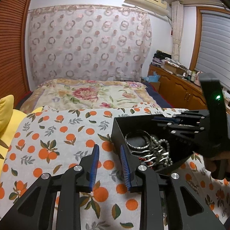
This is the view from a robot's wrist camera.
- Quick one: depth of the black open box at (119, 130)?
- Approx. 191 mm
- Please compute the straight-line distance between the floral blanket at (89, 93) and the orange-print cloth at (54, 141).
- Approx. 877 mm
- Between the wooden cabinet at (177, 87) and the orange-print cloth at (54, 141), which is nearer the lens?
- The orange-print cloth
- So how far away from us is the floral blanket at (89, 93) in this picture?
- Approx. 1036 mm
